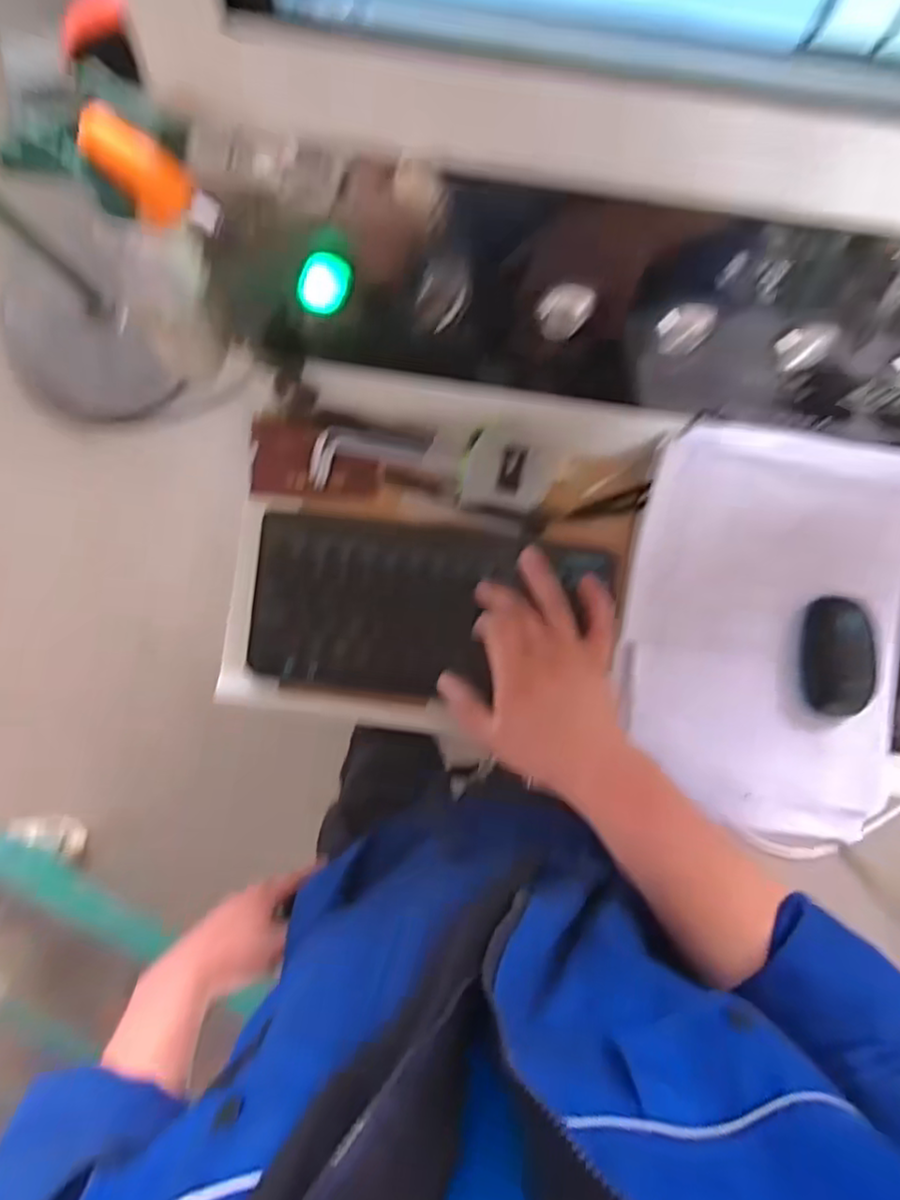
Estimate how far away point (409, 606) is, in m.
0.52
